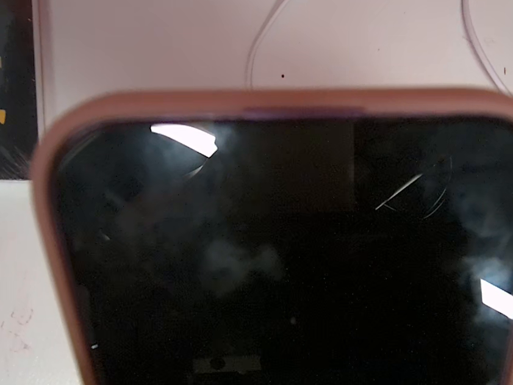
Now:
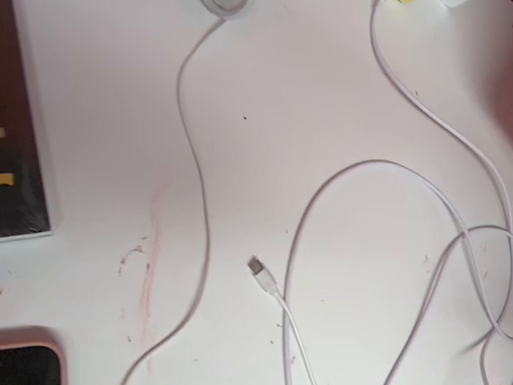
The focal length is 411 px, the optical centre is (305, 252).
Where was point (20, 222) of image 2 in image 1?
[6, 166]
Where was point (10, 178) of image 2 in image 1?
[2, 115]
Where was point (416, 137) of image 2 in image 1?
hidden
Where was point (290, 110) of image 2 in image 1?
[339, 73]
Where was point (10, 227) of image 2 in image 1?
out of view
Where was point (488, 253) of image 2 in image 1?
out of view
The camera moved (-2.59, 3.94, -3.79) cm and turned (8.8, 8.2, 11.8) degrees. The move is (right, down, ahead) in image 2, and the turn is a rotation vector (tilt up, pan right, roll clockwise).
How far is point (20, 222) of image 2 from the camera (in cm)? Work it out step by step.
In image 1: (6, 166)
Lens distortion: small
Without the rotation = (6, 166) rotated by (-8.8, -8.2, -11.8) degrees = (-98, 300)
Disparity in x = -98 − 20 = -118 px
Pixels from centre = -98 − 305 = -403 px
Depth = (focal length × move right − pixels from centre × move ahead) / disparity = (411 × (-2.59) − (-403) × (-3.79)) / (-118) = (-1064.49 − 1527.37) / (-118) = -2591.86 / (-118) = 22.0 cm
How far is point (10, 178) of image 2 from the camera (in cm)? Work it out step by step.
In image 1: (2, 115)
Lens distortion: small, but non-square pixels can throw off triangulation
Depth by eye ≈ 22.3 cm
